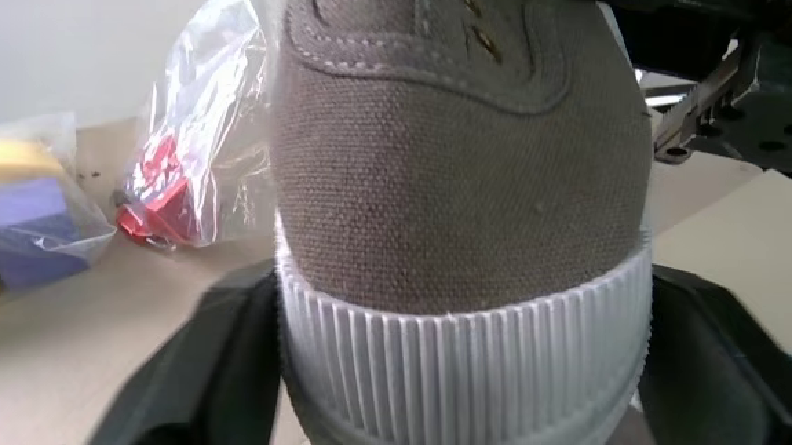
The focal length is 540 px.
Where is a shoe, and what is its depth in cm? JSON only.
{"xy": [462, 143], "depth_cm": 6.9}
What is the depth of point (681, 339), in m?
0.08
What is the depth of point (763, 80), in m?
0.09
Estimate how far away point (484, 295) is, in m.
0.07
